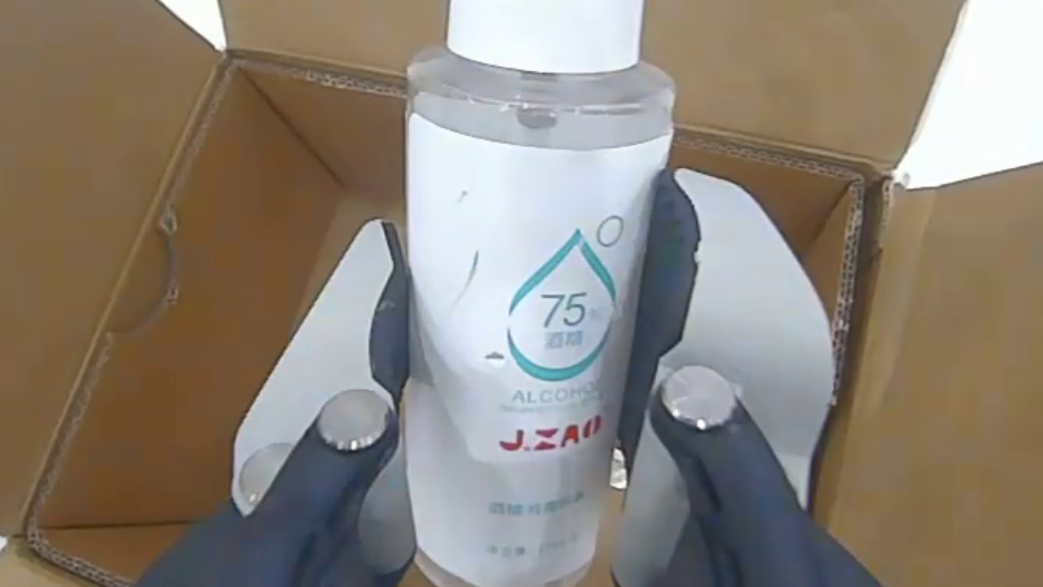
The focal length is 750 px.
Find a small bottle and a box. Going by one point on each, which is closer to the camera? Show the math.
Small bottle: at (542, 116), depth: about 10.0 cm
Box: at (62, 230), depth: about 29.1 cm
Compare the depths: 10.0 < 29.1
Closer to the camera: small bottle
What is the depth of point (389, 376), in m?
0.106
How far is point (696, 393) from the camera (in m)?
0.086
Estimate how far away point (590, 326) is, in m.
0.114
